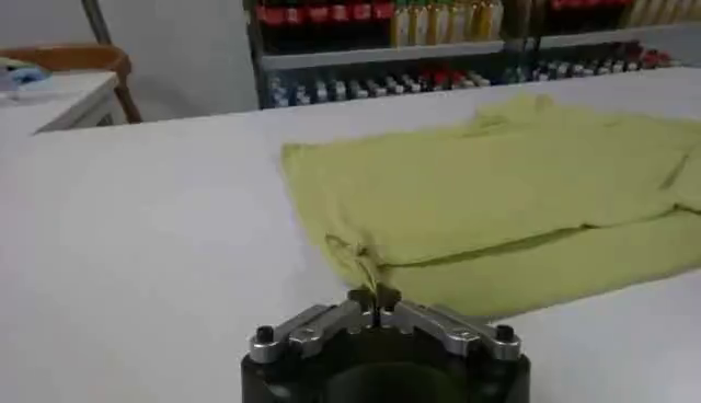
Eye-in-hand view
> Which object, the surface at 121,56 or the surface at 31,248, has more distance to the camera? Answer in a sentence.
Out of the surface at 121,56 and the surface at 31,248, the one further from the camera is the surface at 121,56.
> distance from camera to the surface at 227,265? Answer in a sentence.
From where the picture was taken, the surface at 227,265 is about 28.2 cm away.
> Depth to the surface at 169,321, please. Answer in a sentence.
The surface at 169,321 is at a depth of 23.9 cm.
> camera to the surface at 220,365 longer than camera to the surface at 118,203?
No.
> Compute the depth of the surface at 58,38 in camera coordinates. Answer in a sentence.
In this image, the depth of the surface at 58,38 is roughly 151.6 cm.
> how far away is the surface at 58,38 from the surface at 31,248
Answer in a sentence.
Measured point to point, the surface at 31,248 and the surface at 58,38 are 171.3 cm apart.
